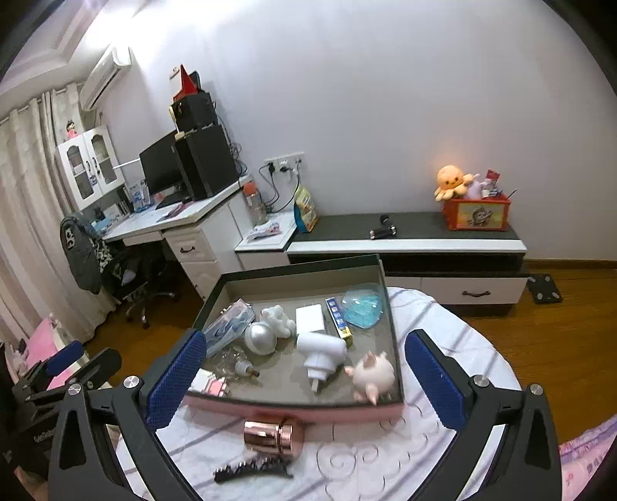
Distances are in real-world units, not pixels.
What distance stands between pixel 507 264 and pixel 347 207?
0.928 metres

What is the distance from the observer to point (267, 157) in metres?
1.281

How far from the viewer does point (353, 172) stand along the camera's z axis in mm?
1184

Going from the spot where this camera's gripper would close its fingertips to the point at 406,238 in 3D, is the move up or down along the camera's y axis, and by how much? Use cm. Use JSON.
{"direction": "up", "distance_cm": 15.2}

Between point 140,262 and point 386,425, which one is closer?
point 386,425

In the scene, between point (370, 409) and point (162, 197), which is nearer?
point (370, 409)

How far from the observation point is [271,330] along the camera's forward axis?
1.032 feet

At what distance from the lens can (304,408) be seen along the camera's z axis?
19.7 centimetres

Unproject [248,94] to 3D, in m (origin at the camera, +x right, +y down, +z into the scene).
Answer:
(-0.312, -0.947, 1.054)

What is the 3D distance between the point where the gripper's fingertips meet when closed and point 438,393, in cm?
7.8

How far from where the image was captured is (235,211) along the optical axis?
1257 millimetres

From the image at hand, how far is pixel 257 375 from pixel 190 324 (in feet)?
4.722

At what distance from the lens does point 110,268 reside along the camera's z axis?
4.273ft

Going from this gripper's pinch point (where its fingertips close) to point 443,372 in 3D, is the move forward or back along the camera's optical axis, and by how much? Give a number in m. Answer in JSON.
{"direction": "back", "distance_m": 0.058}

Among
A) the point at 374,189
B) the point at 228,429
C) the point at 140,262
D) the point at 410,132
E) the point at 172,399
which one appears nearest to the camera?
the point at 172,399

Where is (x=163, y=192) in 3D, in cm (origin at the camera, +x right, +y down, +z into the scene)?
(-113.8, -58.4, 162.0)

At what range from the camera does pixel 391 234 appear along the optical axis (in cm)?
103.5

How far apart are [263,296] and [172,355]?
1.121 ft

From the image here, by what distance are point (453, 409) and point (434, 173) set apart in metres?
1.267

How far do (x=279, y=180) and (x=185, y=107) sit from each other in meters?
0.701

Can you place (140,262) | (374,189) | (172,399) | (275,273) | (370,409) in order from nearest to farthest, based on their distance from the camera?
1. (172,399)
2. (370,409)
3. (275,273)
4. (374,189)
5. (140,262)

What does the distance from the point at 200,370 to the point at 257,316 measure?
0.137m

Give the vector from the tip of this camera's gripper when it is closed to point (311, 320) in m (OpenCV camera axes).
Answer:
(0.010, 0.042, 0.196)

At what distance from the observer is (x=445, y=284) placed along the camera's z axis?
96.1cm

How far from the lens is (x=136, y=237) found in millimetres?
1239

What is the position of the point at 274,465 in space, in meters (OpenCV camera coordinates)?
(-0.032, 0.215, 0.185)

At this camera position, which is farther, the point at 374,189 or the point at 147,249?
the point at 147,249
